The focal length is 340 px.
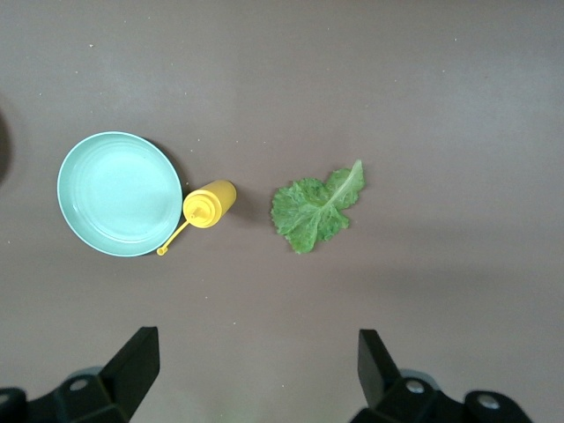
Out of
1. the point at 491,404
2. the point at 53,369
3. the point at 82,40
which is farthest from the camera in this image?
the point at 53,369

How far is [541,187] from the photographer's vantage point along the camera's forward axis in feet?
1.77

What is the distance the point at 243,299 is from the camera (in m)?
0.59

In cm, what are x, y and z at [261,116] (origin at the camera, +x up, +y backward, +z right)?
(14.9, -52.7, -3.6)

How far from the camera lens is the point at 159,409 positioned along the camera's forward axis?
0.64 meters

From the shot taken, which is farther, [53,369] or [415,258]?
[53,369]

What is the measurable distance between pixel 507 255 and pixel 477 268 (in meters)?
0.05

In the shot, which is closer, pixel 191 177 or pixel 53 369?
pixel 191 177

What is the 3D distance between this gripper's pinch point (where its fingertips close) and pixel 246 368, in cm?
51.0

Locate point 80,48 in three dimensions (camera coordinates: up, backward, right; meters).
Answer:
(0.249, -0.512, -0.309)

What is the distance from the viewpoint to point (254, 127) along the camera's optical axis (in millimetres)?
531

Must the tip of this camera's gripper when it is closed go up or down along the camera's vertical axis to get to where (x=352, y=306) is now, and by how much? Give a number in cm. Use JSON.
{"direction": "down", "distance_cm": 10.1}

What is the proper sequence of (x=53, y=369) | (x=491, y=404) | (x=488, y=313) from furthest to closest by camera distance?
1. (x=53, y=369)
2. (x=488, y=313)
3. (x=491, y=404)

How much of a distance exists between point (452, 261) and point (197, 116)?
1.567 ft

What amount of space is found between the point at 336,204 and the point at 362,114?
144 millimetres

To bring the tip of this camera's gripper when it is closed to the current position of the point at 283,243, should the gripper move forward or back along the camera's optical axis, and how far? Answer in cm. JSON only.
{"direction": "forward", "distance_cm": 40.5}

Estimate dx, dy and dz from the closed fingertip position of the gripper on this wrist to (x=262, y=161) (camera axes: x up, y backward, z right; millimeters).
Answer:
(141, -378, -24)

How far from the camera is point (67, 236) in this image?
1.881 feet

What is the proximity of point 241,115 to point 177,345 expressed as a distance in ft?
1.37

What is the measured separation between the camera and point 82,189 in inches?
21.55

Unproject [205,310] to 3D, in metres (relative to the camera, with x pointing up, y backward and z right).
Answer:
(-0.171, -0.596, -0.138)

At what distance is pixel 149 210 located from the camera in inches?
21.81

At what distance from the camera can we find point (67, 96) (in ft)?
1.73

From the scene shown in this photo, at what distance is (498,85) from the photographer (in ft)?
1.68

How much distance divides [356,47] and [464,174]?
260mm

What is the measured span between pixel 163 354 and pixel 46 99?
1.542 feet

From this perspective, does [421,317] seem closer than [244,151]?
No
